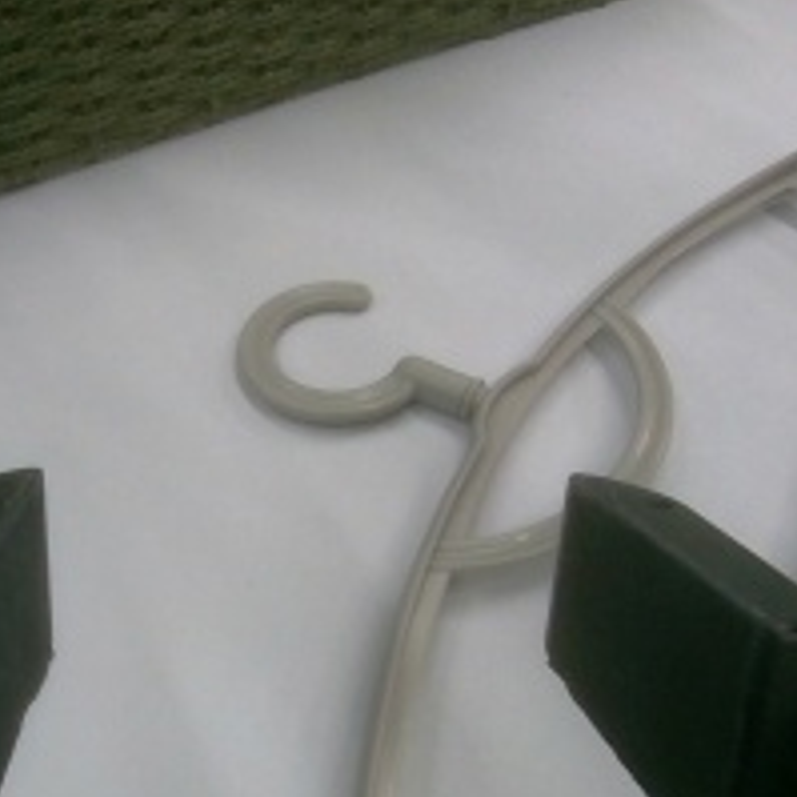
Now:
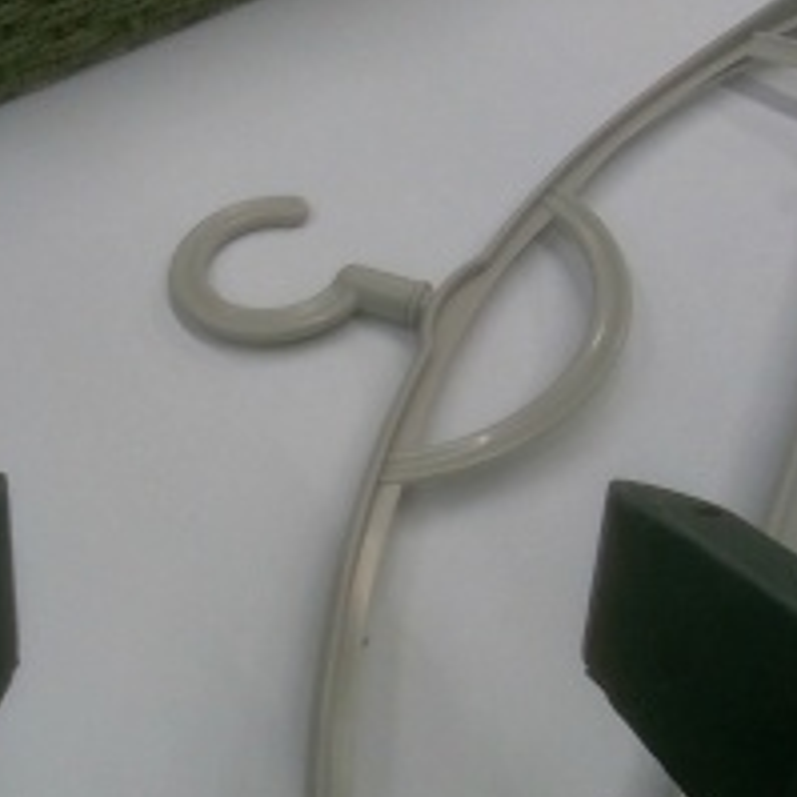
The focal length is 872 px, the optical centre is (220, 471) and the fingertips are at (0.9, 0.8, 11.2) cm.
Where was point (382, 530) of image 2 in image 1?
[430, 614]
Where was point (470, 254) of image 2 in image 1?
[523, 355]
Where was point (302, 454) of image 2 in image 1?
[356, 535]
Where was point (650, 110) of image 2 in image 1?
[699, 230]
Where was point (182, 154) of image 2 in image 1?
[253, 232]
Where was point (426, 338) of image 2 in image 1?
[479, 432]
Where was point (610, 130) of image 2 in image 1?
[660, 247]
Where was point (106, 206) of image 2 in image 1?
[178, 276]
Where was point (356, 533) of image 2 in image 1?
[406, 614]
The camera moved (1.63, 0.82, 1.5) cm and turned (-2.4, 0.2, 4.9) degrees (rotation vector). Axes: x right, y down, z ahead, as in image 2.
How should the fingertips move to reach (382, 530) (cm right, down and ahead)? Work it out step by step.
Match in image 1: (430, 614)
Lens distortion: small
With the camera's turn undone = (430, 614) rotated by (2.4, -0.2, -4.9) degrees = (435, 559)
Disparity in x = 435 - 382 = 53 px
Pixels from centre = 435 - 220 = 215 px
Depth = (focal length * move right - pixels from centre * move ahead) / disparity = (872 * 1.63 - 215 * 1.5) / 53 = (1421.36 - 322.5) / 53 = 1098.86 / 53 = 20.7 cm
Right of the camera = (x - centre x) * depth / focal length = (382 - 220) * 20.7 / 872 = 3.8 cm
Down from the camera = (y - centre y) * depth / focal length = (530 - 471) * 20.7 / 872 = 1.4 cm
From the fingertips = (right, down, depth) - fingertips = (3.8, 1.4, 20.7) - (0.9, 0.8, 11.2) = (2.9, 0.6, 9.5) cm
Would the fingertips close on that exact spot? no
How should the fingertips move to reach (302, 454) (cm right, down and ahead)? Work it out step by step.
Match in image 1: (356, 535)
Lens distortion: small
With the camera's turn undone = (356, 535) rotated by (2.4, -0.2, -4.9) degrees = (356, 487)
Disparity in x = 356 - 302 = 54 px
Pixels from centre = 356 - 220 = 136 px
Depth = (focal length * move right - pixels from centre * move ahead) / disparity = (872 * 1.63 - 136 * 1.5) / 54 = (1421.36 - 204) / 54 = 1217.36 / 54 = 22.5 cm
Right of the camera = (x - centre x) * depth / focal length = (302 - 220) * 22.5 / 872 = 2.1 cm
Down from the camera = (y - centre y) * depth / focal length = (454 - 471) * 22.5 / 872 = -0.4 cm
From the fingertips = (right, down, depth) - fingertips = (2.1, -0.4, 22.5) - (0.9, 0.8, 11.2) = (1.2, -1.2, 11.3) cm
Would the fingertips close on that exact spot? no
